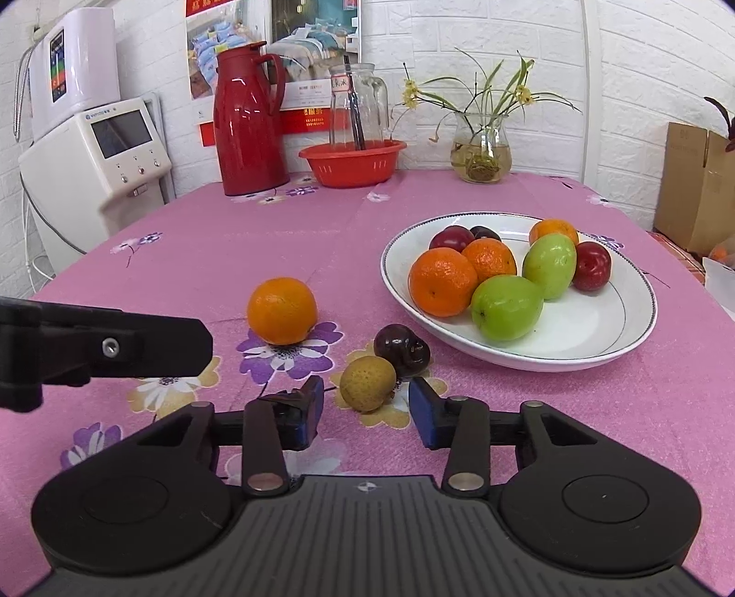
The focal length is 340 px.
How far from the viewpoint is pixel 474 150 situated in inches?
20.04

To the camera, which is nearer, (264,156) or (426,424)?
(426,424)

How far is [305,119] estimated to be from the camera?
2.028ft

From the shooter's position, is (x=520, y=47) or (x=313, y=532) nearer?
(x=313, y=532)

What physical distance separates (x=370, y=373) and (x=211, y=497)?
4.55 inches

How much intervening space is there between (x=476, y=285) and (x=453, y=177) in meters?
0.439

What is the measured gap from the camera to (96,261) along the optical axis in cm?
40.0

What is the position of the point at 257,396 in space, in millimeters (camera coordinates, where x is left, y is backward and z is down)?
(63, -181, 54)

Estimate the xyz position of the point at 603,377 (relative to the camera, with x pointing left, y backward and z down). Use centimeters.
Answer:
(-14.0, -16.6, 4.7)

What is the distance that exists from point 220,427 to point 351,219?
35.0 centimetres

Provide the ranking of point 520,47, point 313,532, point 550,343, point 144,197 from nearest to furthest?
point 313,532 < point 550,343 < point 520,47 < point 144,197

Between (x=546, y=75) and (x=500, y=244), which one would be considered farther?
(x=546, y=75)

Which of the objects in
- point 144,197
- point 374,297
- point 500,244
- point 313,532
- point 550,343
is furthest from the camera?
point 144,197

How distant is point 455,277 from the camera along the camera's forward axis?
192mm

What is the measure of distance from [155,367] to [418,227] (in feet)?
0.780

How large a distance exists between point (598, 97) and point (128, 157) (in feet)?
3.251

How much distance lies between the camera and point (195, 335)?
93 mm

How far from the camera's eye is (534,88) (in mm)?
505

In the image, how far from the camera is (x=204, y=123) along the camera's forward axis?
0.644 m

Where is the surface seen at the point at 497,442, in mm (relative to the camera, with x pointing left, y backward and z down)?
(-37, -87, 41)

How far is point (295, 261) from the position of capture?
0.319m

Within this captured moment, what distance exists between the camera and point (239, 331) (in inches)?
9.18

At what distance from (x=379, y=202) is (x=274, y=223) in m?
0.146
